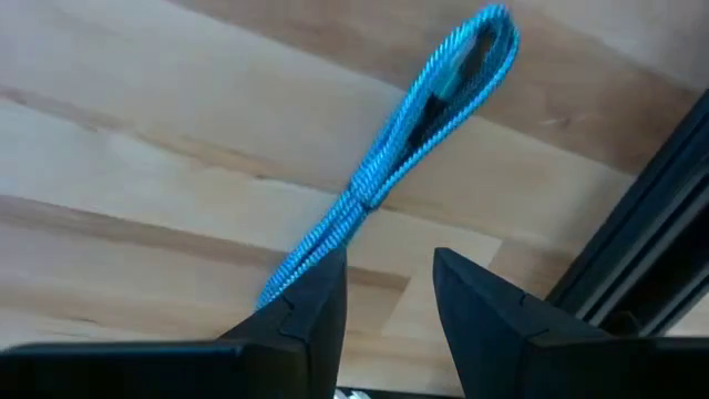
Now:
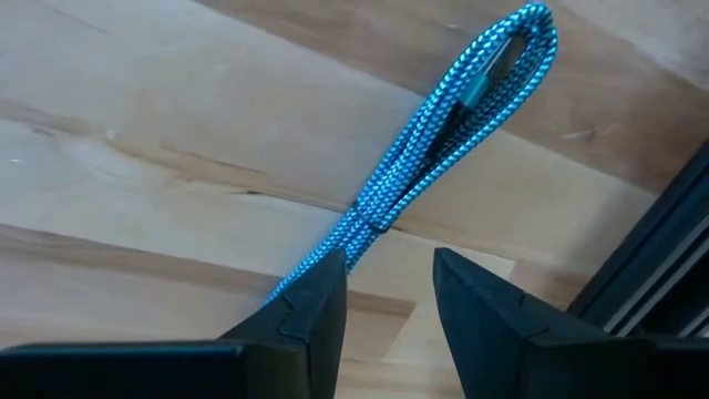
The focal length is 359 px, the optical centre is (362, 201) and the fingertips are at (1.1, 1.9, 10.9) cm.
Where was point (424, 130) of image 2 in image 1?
[405, 120]
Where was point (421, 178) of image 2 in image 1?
[405, 162]
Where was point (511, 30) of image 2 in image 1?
[475, 32]
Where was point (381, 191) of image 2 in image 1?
[371, 173]
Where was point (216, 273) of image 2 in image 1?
[228, 248]
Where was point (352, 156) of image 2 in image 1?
[345, 144]
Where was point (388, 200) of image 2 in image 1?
[377, 181]
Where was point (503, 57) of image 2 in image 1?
[472, 55]
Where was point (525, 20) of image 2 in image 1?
[488, 22]
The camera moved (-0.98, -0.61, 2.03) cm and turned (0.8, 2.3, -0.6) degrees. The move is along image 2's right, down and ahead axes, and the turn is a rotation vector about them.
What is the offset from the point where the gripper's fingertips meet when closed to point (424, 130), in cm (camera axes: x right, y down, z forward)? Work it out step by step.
In image 1: (405, 120)
Lens distortion: small
With the camera's turn undone = (405, 120) rotated by (-0.8, -2.3, 0.6) degrees = (391, 126)
Disparity in x = 391 - 424 = -33 px
Pixels from centre = 391 - 362 = 29 px
Depth = (focal length * move right - pixels from centre * move ahead) / disparity = (359 * (-0.98) - 29 * 2.03) / (-33) = (-351.82 - 58.87) / (-33) = -410.69 / (-33) = 12.4 cm
Right of the camera = (x - centre x) * depth / focal length = (424 - 362) * 12.4 / 359 = 2.1 cm
Down from the camera = (y - centre y) * depth / focal length = (130 - 201) * 12.4 / 359 = -2.5 cm
Offset = (right, down, depth) - fingertips = (2.1, -2.5, 12.4) - (1.1, 1.9, 10.9) = (1.0, -4.4, 1.5) cm
Between the fingers? no
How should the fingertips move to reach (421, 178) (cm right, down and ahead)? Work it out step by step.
In image 1: (405, 162)
Lens distortion: small
With the camera's turn undone = (405, 162) rotated by (-0.8, -2.3, 0.6) degrees = (391, 168)
Disparity in x = 391 - 421 = -30 px
Pixels from centre = 391 - 362 = 29 px
Depth = (focal length * move right - pixels from centre * move ahead) / disparity = (359 * (-0.98) - 29 * 2.03) / (-30) = (-351.82 - 58.87) / (-30) = -410.69 / (-30) = 13.7 cm
Right of the camera = (x - centre x) * depth / focal length = (421 - 362) * 13.7 / 359 = 2.3 cm
Down from the camera = (y - centre y) * depth / focal length = (178 - 201) * 13.7 / 359 = -0.9 cm
Offset = (right, down, depth) - fingertips = (2.3, -0.9, 13.7) - (1.1, 1.9, 10.9) = (1.2, -2.8, 2.8) cm
Between the fingers? no
